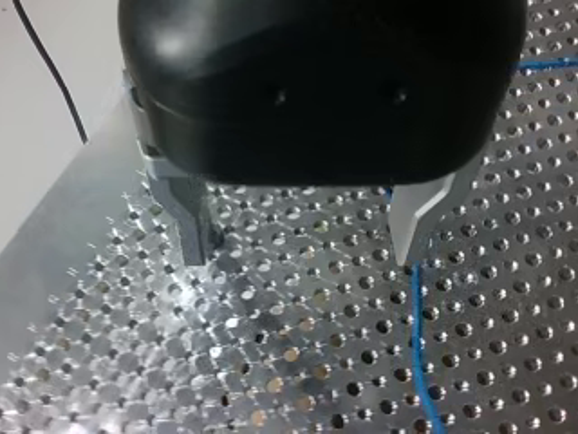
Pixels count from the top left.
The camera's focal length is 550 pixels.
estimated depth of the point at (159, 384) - 309mm.
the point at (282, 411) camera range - 303mm.
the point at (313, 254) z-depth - 341mm.
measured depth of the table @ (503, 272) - 333mm.
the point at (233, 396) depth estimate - 306mm.
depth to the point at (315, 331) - 320mm.
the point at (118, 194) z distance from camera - 358mm.
